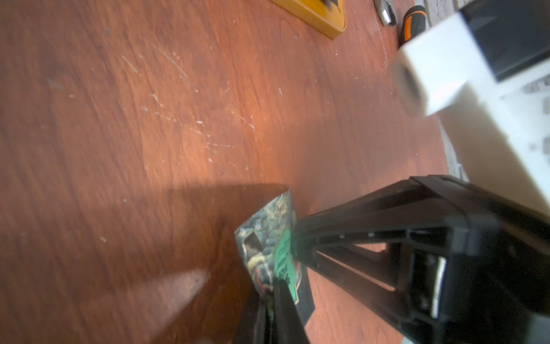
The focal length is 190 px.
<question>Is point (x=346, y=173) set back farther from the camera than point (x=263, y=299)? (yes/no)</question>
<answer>yes</answer>
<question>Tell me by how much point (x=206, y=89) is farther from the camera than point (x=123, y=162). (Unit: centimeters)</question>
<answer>Roughly 2.8 centimetres.</answer>
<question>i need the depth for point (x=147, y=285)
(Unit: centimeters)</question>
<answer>Roughly 8.8 centimetres.</answer>
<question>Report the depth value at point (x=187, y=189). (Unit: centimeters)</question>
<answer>Maybe 10.3 centimetres.</answer>
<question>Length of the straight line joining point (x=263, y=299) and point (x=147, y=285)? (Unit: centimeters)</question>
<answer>5.4 centimetres or so.</answer>
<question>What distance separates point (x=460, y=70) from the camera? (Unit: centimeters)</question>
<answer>About 8.4 centimetres.</answer>
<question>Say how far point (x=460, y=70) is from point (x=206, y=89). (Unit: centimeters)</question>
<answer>About 12.5 centimetres.</answer>
